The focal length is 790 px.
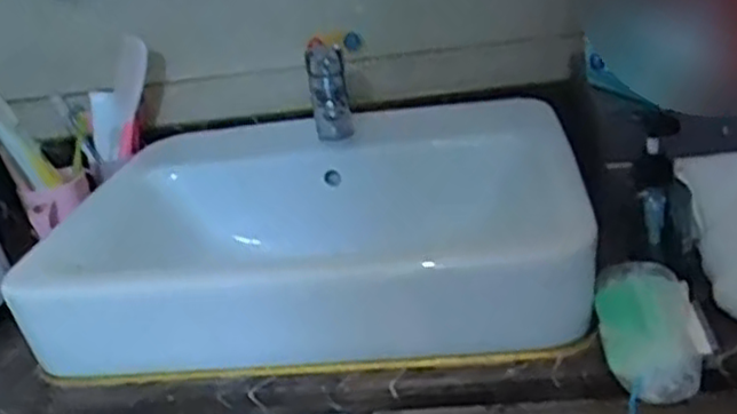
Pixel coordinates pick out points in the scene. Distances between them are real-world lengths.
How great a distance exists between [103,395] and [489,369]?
1.155ft

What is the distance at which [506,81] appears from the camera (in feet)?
3.325

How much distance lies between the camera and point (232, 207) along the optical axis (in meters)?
0.987

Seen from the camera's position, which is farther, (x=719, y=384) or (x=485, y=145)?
(x=485, y=145)

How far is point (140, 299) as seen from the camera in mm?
739

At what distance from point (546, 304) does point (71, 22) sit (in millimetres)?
780

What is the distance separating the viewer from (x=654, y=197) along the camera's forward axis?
69.9 centimetres

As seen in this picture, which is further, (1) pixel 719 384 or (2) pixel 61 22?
(2) pixel 61 22

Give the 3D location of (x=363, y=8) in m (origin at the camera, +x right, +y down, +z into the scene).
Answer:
(-0.007, -0.283, 1.125)

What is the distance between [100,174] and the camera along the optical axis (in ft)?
3.575

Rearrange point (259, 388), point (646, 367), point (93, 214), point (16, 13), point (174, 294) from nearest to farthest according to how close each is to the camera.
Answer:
1. point (646, 367)
2. point (259, 388)
3. point (174, 294)
4. point (93, 214)
5. point (16, 13)

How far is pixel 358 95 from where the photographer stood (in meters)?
1.147

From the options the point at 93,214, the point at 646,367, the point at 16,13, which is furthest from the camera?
the point at 16,13

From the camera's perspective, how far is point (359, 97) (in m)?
1.143

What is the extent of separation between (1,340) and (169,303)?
194 mm

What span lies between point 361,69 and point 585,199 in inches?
19.31

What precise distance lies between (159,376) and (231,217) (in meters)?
0.308

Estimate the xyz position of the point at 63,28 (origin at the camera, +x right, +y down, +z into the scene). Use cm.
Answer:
(-42.2, -24.8, 109.2)

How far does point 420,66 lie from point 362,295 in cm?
41.9

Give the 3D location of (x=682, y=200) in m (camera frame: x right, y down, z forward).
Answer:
(0.286, -0.006, 0.717)

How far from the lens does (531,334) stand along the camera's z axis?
0.726 meters

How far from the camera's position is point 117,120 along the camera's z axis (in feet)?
3.556
